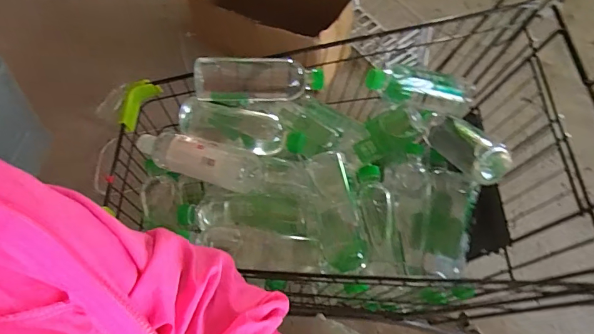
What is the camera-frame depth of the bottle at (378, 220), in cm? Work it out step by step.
Edges: (369, 164), (387, 275)
Real size across the view ≈ 17.6 cm
Apparent size = √((387 − 369)² + (275 − 164)²) = 112 px
Focal length ≈ 420 px
Depth = focal length × real size ÷ apparent size = 420 × 17.6 ÷ 112 = 66.0 cm
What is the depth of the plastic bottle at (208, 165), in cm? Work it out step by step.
Edges: (137, 138), (262, 178)
Real size across the view ≈ 20.6 cm
Apparent size = √((262 − 137)² + (178 − 138)²) = 131 px
Depth = focal length × real size ÷ apparent size = 420 × 20.6 ÷ 131 = 66.0 cm
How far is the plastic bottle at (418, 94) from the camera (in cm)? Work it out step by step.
Edges: (366, 76), (472, 100)
Real size across the view ≈ 17.9 cm
Apparent size = √((472 − 366)² + (100 − 76)²) = 109 px
Depth = focal length × real size ÷ apparent size = 420 × 17.9 ÷ 109 = 69.0 cm
